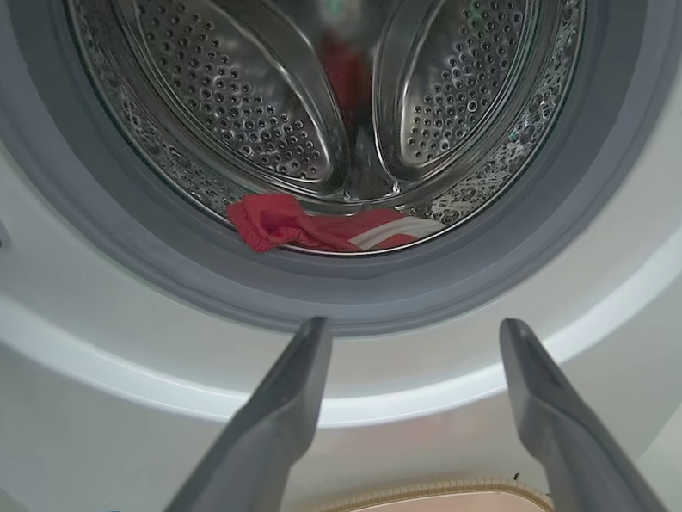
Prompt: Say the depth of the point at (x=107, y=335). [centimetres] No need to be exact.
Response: Roughly 26 cm.

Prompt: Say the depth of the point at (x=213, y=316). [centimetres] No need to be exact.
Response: Roughly 26 cm.

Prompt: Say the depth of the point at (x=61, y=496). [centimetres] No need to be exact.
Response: Roughly 35 cm.

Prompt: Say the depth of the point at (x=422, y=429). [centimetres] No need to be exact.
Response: Roughly 30 cm.

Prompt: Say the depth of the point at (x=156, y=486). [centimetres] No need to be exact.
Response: Roughly 34 cm.

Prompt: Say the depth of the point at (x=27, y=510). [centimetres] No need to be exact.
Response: Roughly 36 cm.

